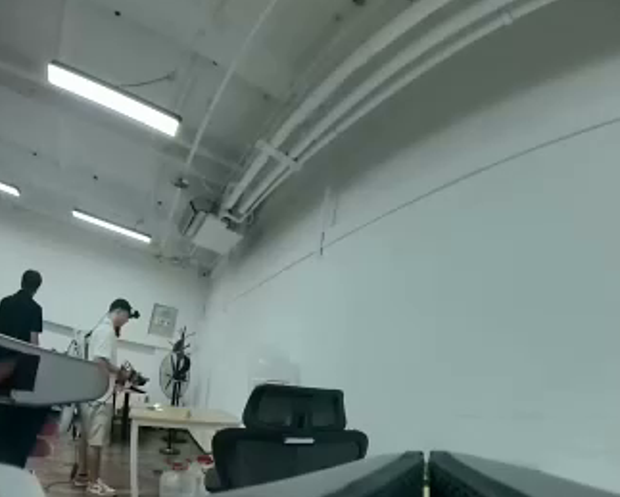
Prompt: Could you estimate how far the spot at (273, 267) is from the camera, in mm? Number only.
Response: 3215

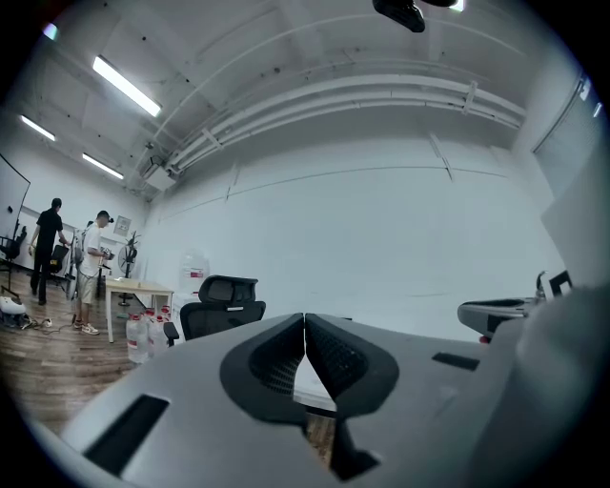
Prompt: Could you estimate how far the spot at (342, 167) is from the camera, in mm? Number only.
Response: 1297

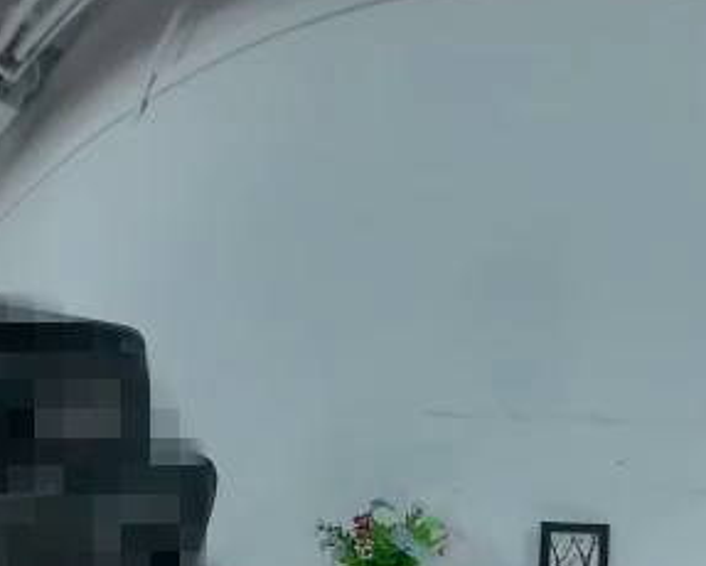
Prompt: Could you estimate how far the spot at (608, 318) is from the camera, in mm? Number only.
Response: 502

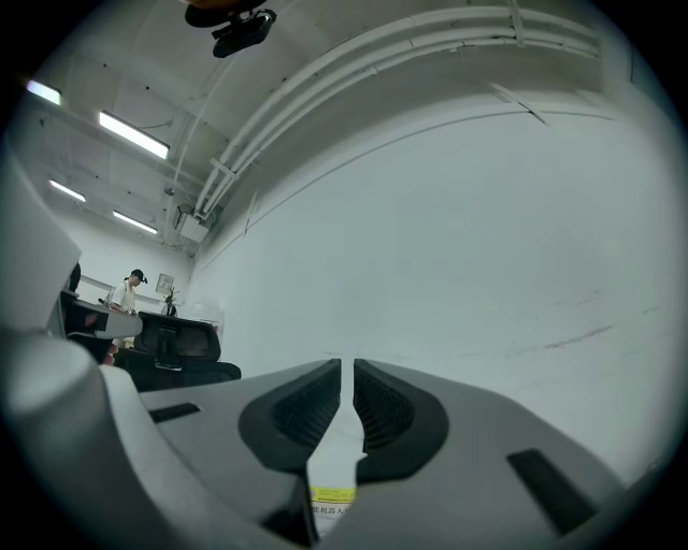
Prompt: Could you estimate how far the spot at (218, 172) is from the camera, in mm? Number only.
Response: 1503

